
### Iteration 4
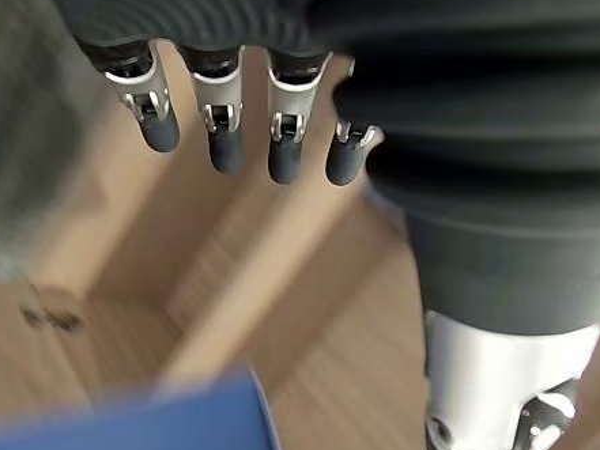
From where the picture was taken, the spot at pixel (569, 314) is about 0.063 m away.
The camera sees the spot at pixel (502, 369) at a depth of 0.069 m.

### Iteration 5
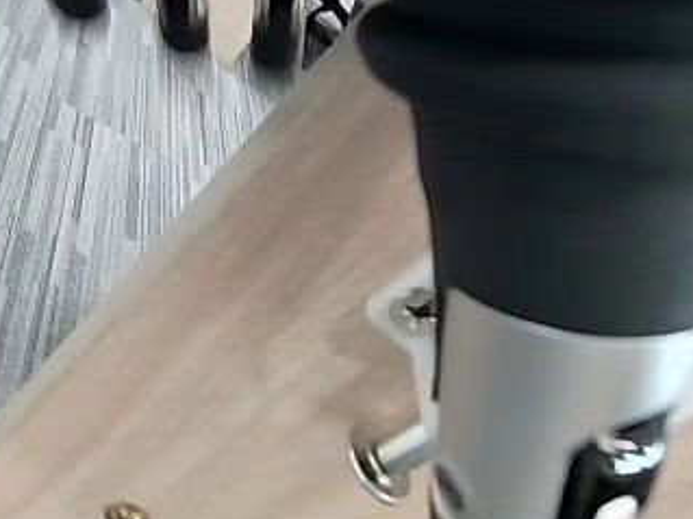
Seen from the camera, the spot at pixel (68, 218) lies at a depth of 1.230 m.
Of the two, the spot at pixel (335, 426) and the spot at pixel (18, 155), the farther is the spot at pixel (18, 155).
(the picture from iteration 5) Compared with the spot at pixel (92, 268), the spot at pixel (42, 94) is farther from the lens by 0.208 m.
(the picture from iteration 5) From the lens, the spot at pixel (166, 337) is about 0.115 m away.
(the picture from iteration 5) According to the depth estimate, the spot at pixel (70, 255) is 1.169 m from the camera.
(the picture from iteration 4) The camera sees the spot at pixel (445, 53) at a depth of 0.057 m.
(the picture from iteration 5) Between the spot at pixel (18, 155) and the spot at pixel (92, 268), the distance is 0.278 m.
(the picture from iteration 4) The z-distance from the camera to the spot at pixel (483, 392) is 0.072 m.
